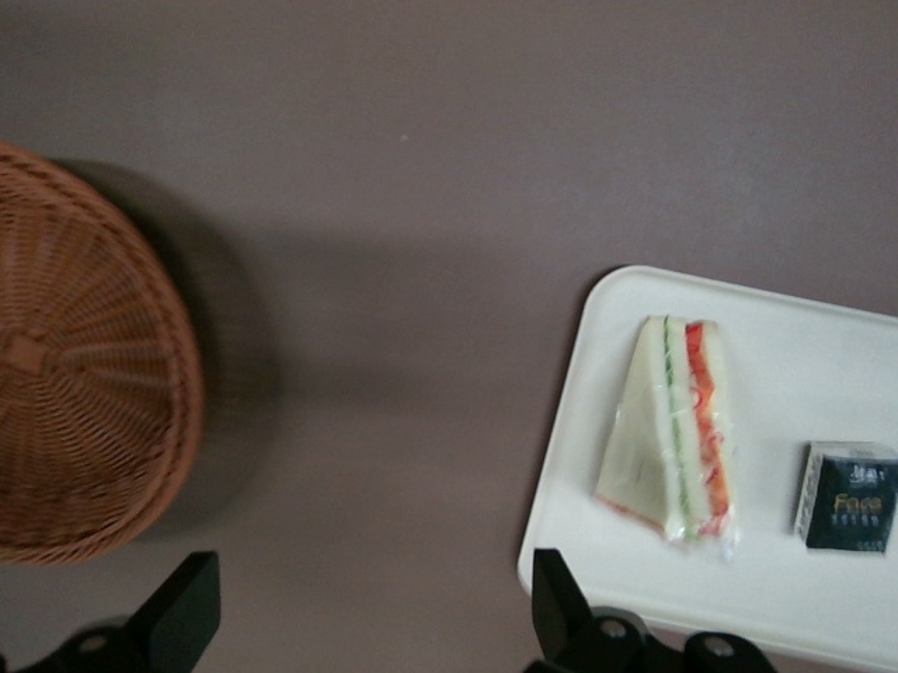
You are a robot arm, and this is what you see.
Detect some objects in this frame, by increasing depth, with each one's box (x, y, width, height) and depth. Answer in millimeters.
1. wrapped sandwich: [596, 317, 139, 226], 340 mm
2. small black box: [796, 442, 102, 110], 375 mm
3. white tray: [518, 266, 380, 404], 381 mm
4. brown wicker basket: [0, 143, 203, 421], 392 mm

